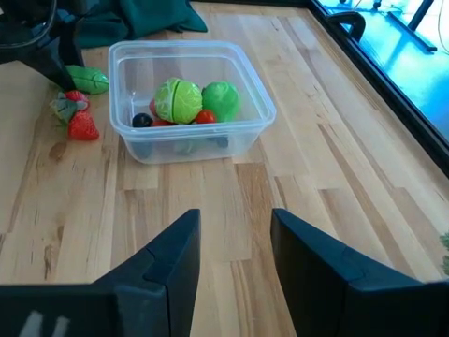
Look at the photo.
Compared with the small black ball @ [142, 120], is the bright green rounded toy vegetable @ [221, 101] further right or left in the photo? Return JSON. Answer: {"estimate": "right"}
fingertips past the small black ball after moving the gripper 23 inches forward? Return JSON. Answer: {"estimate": true}
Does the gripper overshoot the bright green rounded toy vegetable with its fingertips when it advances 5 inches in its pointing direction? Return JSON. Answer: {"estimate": false}
